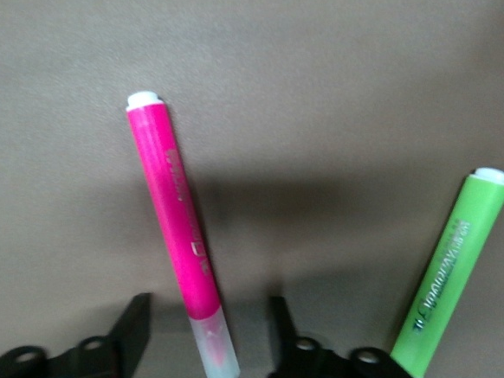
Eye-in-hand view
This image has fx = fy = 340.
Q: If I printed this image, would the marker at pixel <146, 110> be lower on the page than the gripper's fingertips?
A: No.
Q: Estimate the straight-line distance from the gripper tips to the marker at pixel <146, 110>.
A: Roughly 10.1 centimeters.
